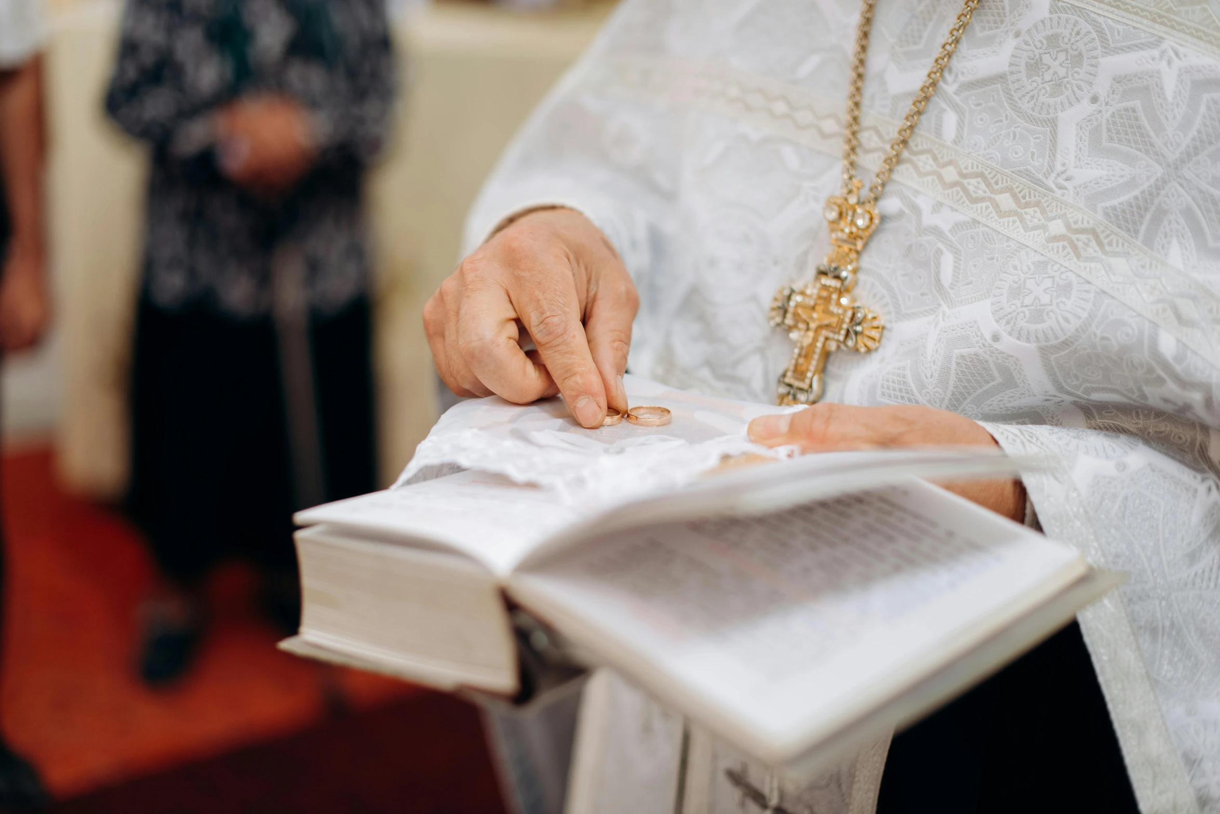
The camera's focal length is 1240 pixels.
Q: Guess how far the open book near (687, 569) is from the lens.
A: Around 583 millimeters.
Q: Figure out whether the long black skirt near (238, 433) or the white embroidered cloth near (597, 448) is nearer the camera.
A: The white embroidered cloth is nearer the lens.
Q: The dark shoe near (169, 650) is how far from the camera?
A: The dark shoe near (169, 650) sits about 1872 millimeters away.
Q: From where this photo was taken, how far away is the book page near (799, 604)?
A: I'd say 569 millimeters.
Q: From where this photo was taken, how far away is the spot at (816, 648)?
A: 542 millimeters or so.
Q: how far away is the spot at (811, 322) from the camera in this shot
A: Roughly 806 millimeters.
